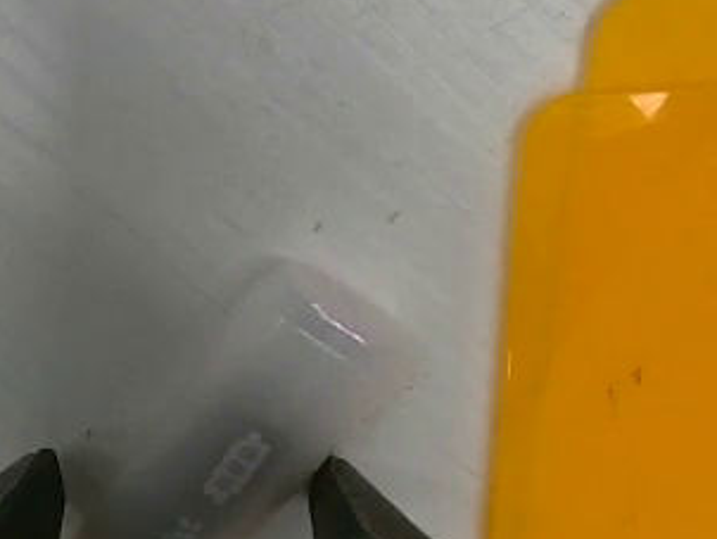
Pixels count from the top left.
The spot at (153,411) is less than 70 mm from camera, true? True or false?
false
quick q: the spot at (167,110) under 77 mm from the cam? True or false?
false
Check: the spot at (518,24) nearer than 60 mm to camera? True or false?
false
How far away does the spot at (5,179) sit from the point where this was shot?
125 mm
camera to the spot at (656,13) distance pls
123 mm
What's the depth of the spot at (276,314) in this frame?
135 mm
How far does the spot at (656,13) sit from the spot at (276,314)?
62 mm
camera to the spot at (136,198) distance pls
128 mm
